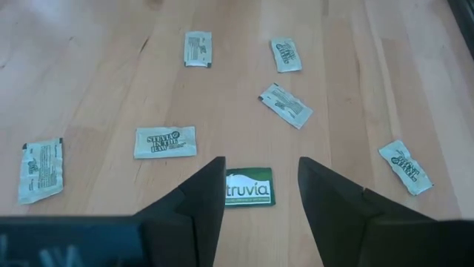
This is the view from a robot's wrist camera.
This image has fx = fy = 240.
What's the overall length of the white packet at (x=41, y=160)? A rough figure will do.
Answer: Around 56 mm.
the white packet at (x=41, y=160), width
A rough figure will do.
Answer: Around 36 mm.
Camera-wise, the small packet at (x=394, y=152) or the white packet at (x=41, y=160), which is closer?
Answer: The white packet.
